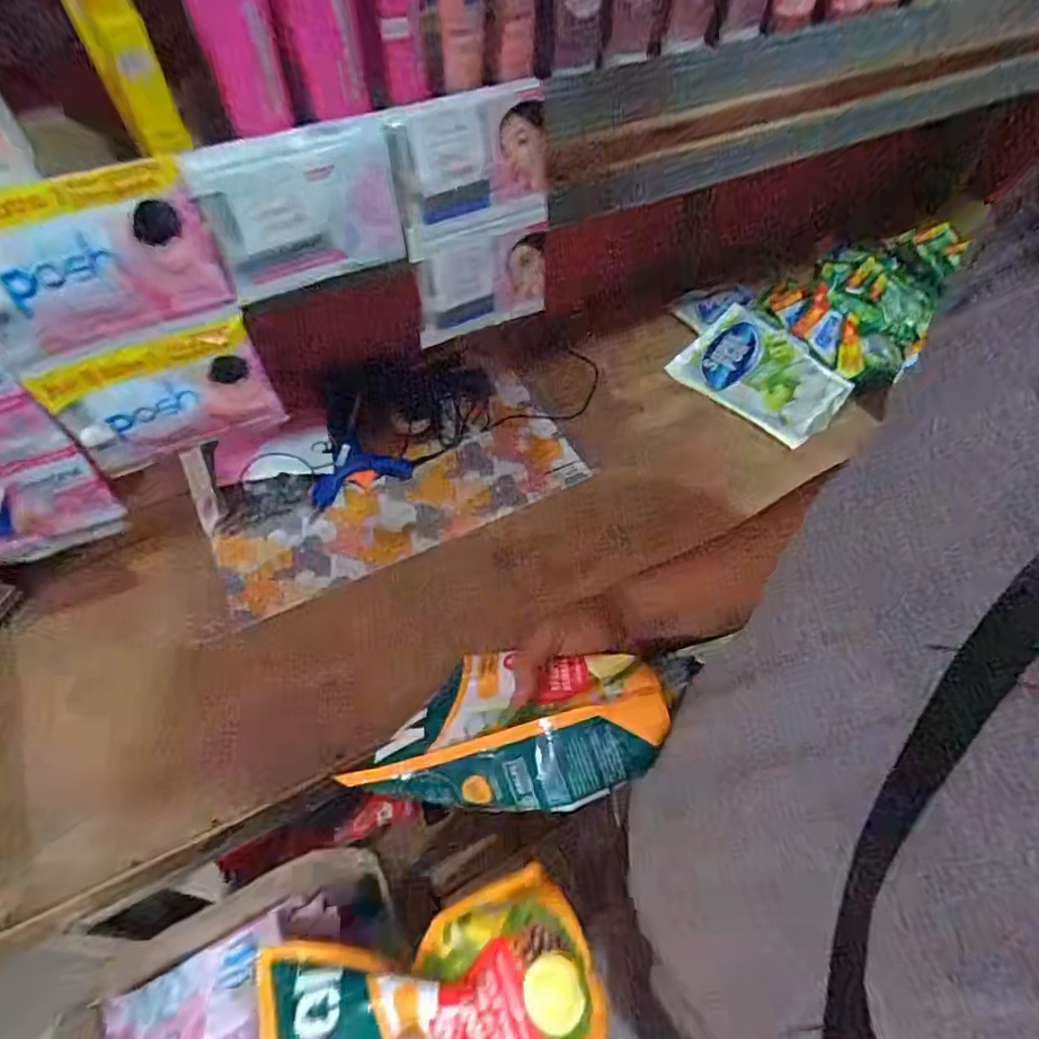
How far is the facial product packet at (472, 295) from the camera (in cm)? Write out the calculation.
Edges: (418, 297), (545, 258)
Actual size ≈ 10.3 cm
Apparent size = √((545 − 418)² + (297 − 258)²) = 133 px
Focal length ≈ 620 px
Distance from the camera = focal length × actual size / apparent size = 620 × 10.3 / 133 = 48.0 cm
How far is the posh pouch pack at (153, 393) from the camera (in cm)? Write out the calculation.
Edges: (61, 425), (261, 359)
Actual size ≈ 14.4 cm
Apparent size = √((261 − 61)² + (425 − 359)²) = 211 px
Distance from the camera = focal length × actual size / apparent size = 620 × 14.4 / 211 = 42.3 cm
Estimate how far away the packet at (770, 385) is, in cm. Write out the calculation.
Edges: (698, 336), (831, 421)
Actual size ≈ 23.2 cm
Apparent size = √((831 − 698)² + (421 − 336)²) = 158 px
Distance from the camera = focal length × actual size / apparent size = 620 × 23.2 / 158 = 91.0 cm
